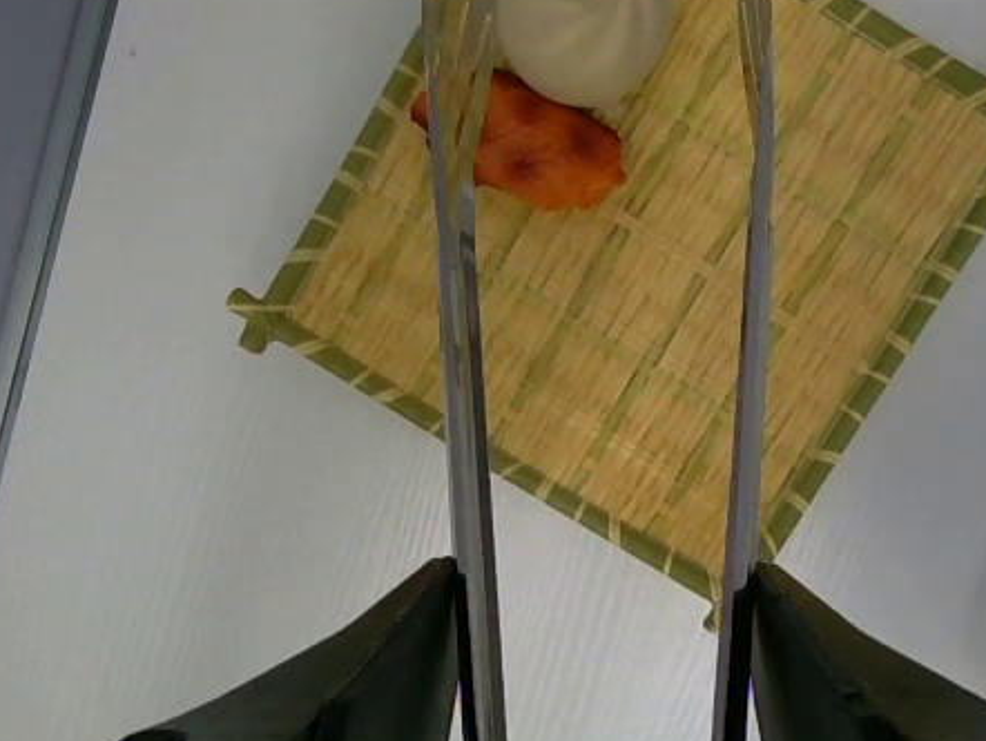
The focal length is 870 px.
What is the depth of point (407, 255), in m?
0.320
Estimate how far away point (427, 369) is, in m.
0.325
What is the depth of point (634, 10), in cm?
28.0
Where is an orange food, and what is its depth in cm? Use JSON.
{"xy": [545, 152], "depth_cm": 29.8}
